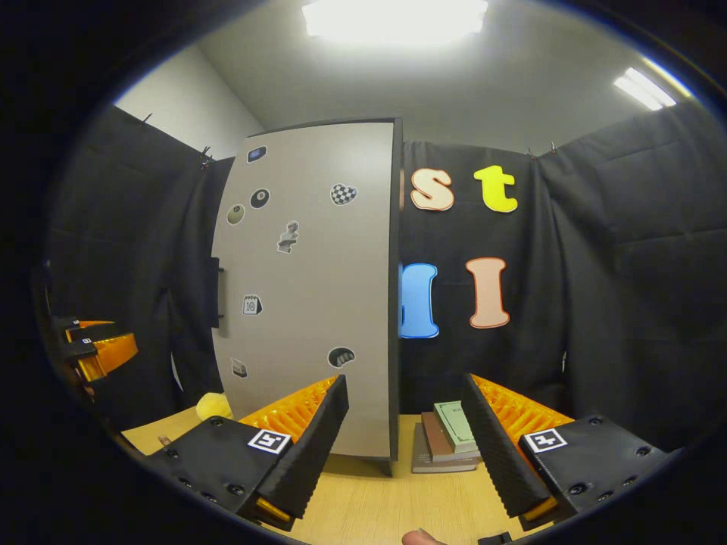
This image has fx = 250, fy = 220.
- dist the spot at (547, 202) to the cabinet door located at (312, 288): 99.8 cm
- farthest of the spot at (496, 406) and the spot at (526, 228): the spot at (526, 228)
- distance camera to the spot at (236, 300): 44.2 cm
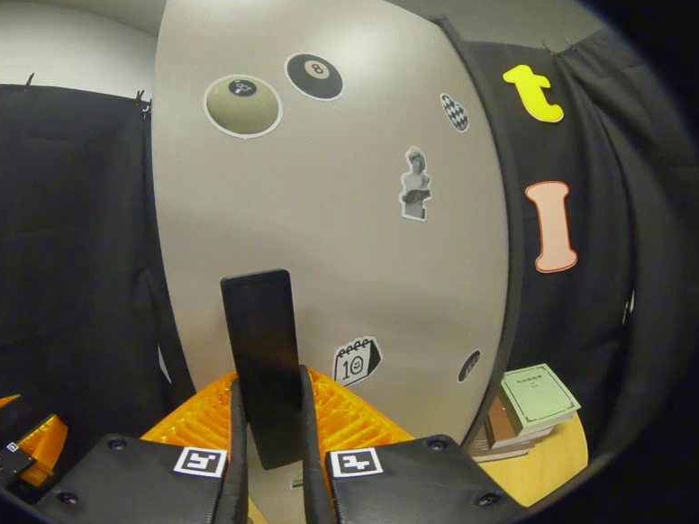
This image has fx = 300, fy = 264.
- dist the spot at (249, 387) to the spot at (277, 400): 1.9 cm
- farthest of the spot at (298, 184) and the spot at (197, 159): the spot at (298, 184)
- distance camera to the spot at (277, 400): 13.2 cm
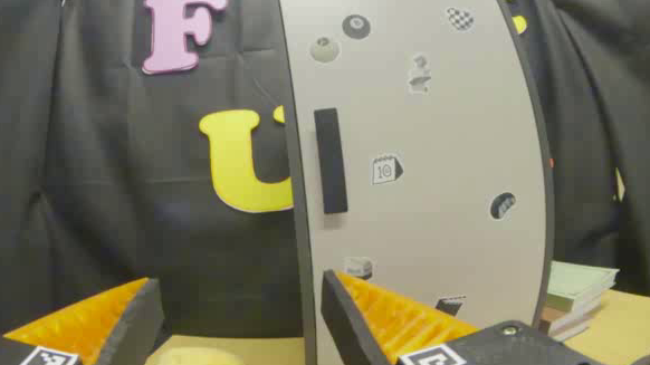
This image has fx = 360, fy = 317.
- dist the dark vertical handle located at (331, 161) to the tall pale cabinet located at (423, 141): 13.0 cm
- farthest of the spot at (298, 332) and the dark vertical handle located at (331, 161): the spot at (298, 332)
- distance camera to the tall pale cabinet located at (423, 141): 46.2 cm
